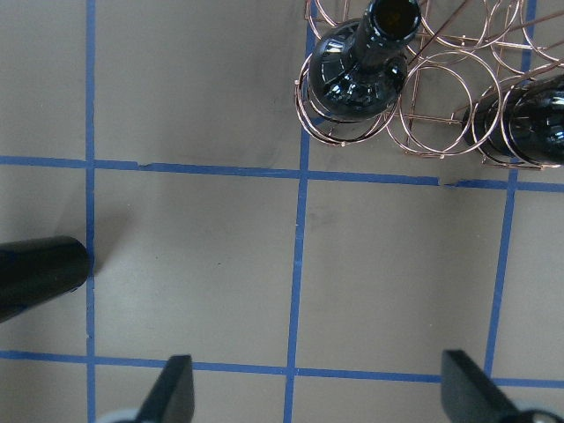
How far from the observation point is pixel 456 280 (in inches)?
18.93

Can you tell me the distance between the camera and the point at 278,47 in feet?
1.477

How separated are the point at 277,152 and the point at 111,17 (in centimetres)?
23.4

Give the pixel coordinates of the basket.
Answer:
(440, 133)

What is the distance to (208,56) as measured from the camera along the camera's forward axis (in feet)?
1.484

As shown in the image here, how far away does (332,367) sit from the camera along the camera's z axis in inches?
19.55

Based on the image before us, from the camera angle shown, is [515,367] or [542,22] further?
[515,367]

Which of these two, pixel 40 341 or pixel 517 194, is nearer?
pixel 517 194

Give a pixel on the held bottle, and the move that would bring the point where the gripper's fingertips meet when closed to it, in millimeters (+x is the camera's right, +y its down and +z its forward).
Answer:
(34,274), offset (-242, 1, 218)

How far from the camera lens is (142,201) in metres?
0.474

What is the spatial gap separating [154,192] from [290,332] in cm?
23.0

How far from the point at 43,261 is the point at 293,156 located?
0.906ft

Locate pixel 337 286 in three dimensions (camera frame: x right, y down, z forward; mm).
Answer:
(63, 89, 484)

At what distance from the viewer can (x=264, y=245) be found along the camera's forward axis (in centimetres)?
47.9

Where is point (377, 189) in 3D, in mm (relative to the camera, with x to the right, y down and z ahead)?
(107, -26, 468)

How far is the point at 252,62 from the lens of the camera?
45.2cm

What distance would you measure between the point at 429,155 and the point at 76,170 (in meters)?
0.388

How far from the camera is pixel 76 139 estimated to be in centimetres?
46.6
